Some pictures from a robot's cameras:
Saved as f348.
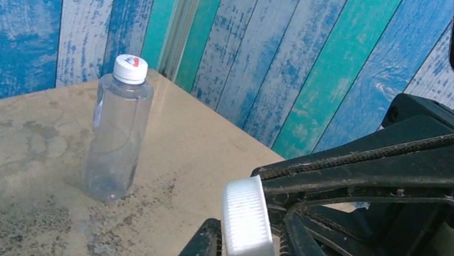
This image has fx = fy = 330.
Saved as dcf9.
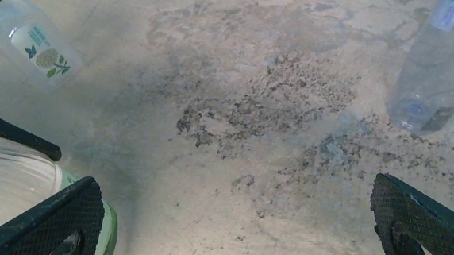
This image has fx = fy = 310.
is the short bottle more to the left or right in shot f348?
left
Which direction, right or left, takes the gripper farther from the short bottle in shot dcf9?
right
